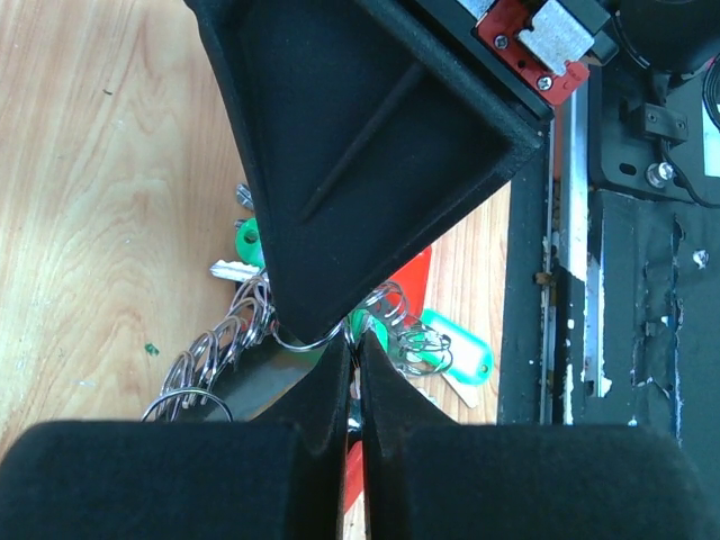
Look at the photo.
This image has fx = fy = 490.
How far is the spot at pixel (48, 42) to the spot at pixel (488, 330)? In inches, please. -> About 9.2 in.
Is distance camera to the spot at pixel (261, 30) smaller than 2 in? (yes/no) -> No
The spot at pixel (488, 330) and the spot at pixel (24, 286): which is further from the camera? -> The spot at pixel (488, 330) is farther.
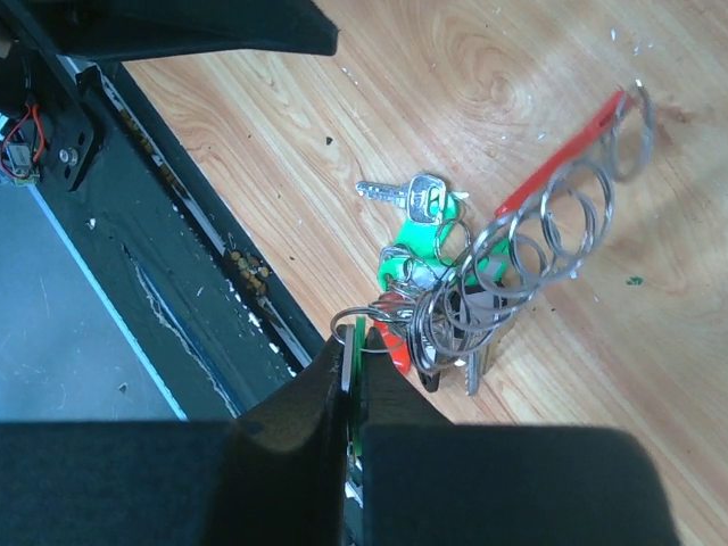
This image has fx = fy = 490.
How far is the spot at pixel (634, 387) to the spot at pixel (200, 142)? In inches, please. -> About 11.0 in.
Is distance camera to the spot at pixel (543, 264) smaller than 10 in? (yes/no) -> Yes
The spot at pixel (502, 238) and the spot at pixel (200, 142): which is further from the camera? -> The spot at pixel (200, 142) is farther.
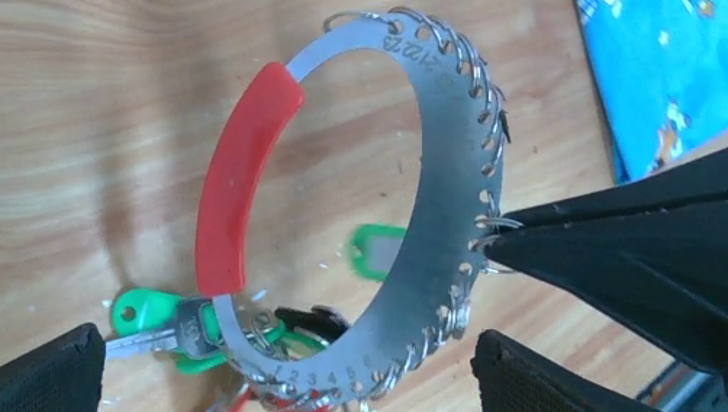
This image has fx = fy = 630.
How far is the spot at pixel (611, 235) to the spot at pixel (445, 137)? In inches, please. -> About 2.2 in.
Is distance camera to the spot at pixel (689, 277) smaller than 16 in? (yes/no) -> Yes
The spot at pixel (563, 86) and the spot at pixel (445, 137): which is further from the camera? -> The spot at pixel (563, 86) is farther.
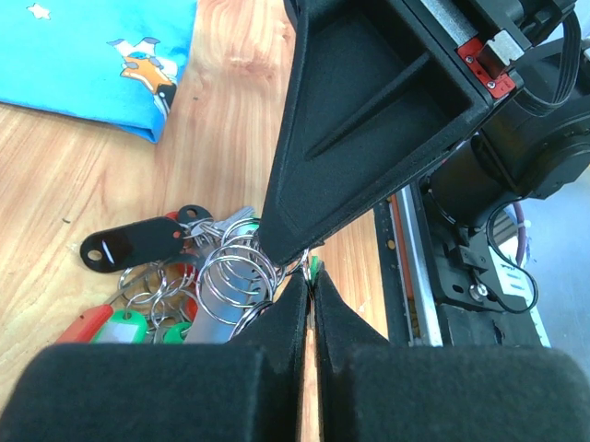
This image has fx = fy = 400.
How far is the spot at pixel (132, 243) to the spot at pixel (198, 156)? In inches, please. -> About 3.7 in.
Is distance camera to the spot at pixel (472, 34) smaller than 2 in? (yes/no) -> No
